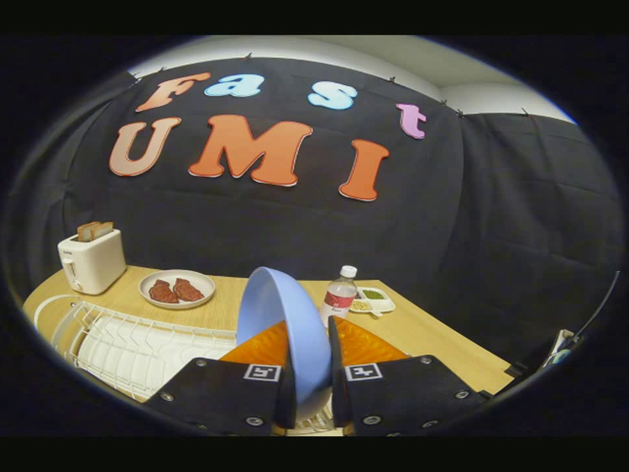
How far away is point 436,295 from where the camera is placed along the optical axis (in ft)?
2.971

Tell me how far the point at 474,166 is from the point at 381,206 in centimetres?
56.7

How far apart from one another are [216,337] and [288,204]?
18.62 inches

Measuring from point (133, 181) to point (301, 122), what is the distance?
580 mm

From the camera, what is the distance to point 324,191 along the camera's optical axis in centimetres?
67.0

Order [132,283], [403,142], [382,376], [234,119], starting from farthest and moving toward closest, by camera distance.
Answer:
[403,142] → [234,119] → [132,283] → [382,376]

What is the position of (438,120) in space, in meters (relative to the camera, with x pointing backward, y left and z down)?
(-0.720, -0.568, -0.607)

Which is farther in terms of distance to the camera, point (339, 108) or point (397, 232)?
point (397, 232)

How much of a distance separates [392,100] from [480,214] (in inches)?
26.00

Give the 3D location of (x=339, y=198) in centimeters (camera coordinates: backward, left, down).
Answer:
(-69.1, -8.3, -13.9)

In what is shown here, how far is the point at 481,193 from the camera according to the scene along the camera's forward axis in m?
0.732

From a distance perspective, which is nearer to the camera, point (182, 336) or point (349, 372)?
point (349, 372)

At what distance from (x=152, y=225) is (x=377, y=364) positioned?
72.2 centimetres

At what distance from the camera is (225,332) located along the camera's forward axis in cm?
32.0

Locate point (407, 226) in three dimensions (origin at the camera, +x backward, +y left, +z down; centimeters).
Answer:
(-79.7, -36.8, -4.6)

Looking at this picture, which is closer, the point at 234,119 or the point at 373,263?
the point at 234,119

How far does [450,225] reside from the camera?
86.9 cm

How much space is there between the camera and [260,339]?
0.332 ft

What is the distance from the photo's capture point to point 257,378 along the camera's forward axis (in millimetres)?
60

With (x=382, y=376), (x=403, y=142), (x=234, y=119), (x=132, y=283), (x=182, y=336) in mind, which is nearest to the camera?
(x=382, y=376)

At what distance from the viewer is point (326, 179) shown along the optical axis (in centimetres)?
66.3

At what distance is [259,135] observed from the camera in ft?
1.866

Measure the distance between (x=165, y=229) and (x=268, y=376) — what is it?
0.676 metres
